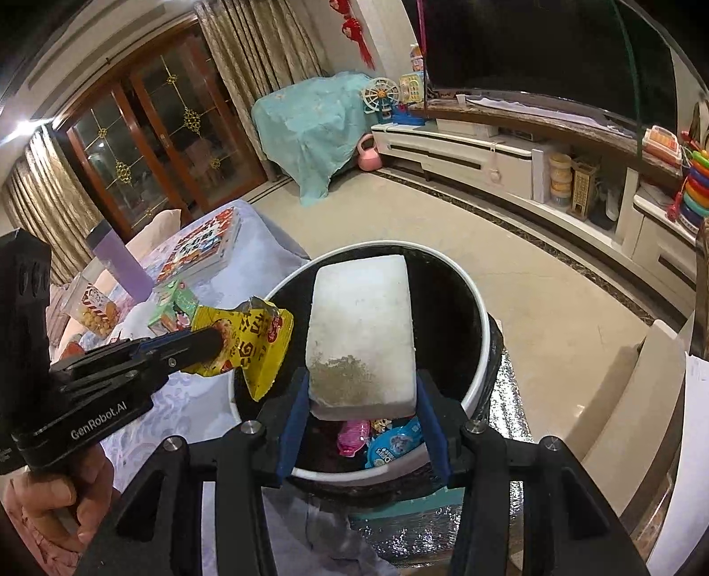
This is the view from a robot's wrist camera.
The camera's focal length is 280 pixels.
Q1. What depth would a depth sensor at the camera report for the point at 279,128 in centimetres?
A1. approximately 174 cm

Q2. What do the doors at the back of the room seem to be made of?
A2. They seem to be made of wood with glass panels.

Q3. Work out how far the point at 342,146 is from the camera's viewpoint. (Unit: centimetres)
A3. approximately 166 cm

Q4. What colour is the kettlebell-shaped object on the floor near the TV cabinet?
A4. The kettlebell-shaped object is pink.

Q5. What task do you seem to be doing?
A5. Throwing rubbish into a bin

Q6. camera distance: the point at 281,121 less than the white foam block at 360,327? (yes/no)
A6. no

